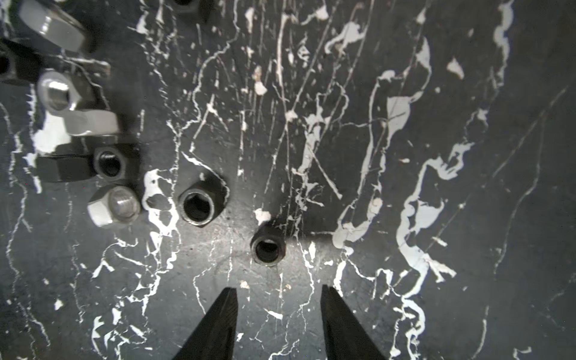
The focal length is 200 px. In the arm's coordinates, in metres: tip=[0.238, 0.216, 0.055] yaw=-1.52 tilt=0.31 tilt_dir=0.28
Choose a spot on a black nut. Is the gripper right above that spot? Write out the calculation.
Black nut: pixel (268, 247)
Where the gripper would land: (284, 261)
Offset right in the picture ~ -0.011 m
Offset up in the picture ~ 0.006 m
Picture right, in the arm's axes = (cos(yaw), sin(yaw)) = (cos(-1.52), sin(-1.52)) = (0.051, -0.999)
Picture up, in the arm's axes = (-sin(yaw), cos(yaw)) = (0.999, 0.051)
Move = offset right * picture right + offset up * picture up = -0.011 * (0.051, -0.999) + 0.006 * (0.999, 0.051) = (0.005, 0.011) m
New position = tip + move = (0.238, 0.216) + (0.005, 0.011) = (0.243, 0.227) m
Length of the move = sqrt(0.005**2 + 0.011**2) = 0.012 m
Lined up (within 0.02 m)? 0.012 < 0.02, so yes
